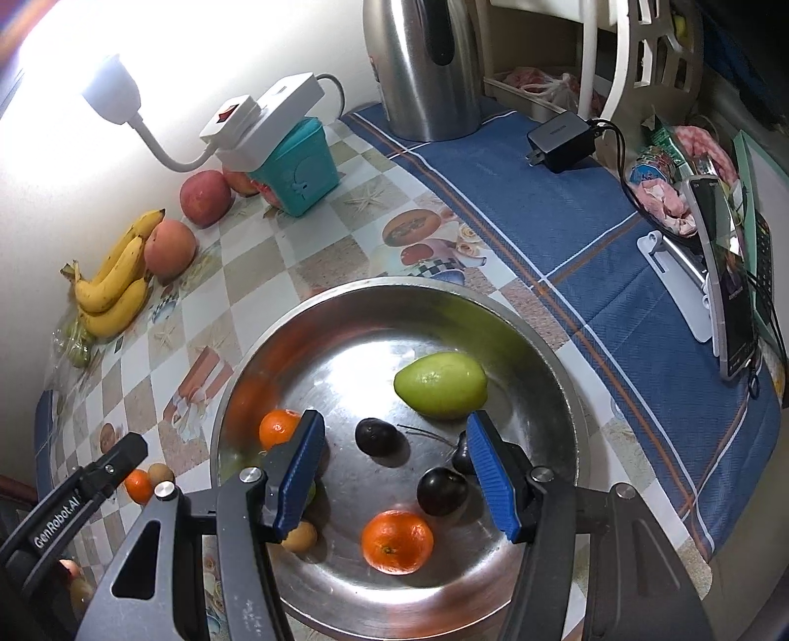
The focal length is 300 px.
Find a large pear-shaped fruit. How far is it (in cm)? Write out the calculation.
Pixel: (441, 384)
Endpoints: (393, 386), (487, 386)
Span in the image = 487 - 393 = 94 px
Physical span ~ 5.4 cm
Depth = focal length * physical span / span in the image = 300 * 5.4 / 94 = 17.2 cm
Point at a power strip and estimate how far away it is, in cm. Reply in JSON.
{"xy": [268, 122], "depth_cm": 19.0}
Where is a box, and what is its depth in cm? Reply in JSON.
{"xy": [300, 171], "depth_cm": 25.2}
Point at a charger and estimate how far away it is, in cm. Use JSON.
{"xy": [562, 139], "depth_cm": 21.8}
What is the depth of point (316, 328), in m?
0.21
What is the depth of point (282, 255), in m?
0.27
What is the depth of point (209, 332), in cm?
25.6
